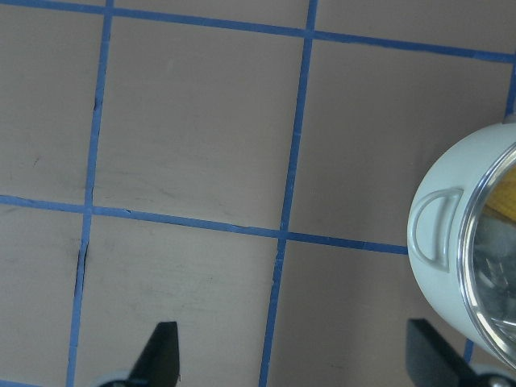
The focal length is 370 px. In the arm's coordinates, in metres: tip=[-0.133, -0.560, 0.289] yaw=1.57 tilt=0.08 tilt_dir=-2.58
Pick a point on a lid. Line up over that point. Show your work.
Lid: pixel (486, 262)
Where the gripper would land: (280, 232)
Error right in the picture ≈ 0.223 m
Error up in the picture ≈ -0.028 m
Picture right, in the arm's axes = (cos(yaw), sin(yaw)) = (cos(1.57), sin(1.57)) = (0.001, 1.000)
Picture up, in the arm's axes = (-sin(yaw), cos(yaw)) = (-1.000, 0.001)
Move = error right * picture right + error up * picture up = 0.223 * (0.001, 1.000) + (-0.028) * (-1.000, 0.001) = (0.028, 0.223) m
Target = tip + move = (-0.133, -0.560) + (0.028, 0.223) = (-0.105, -0.337) m
Length of the move = sqrt(0.028^2 + 0.223^2) = 0.225 m
Lined up before moving (within 0.02 m)? 0.225 >= 0.02, so no
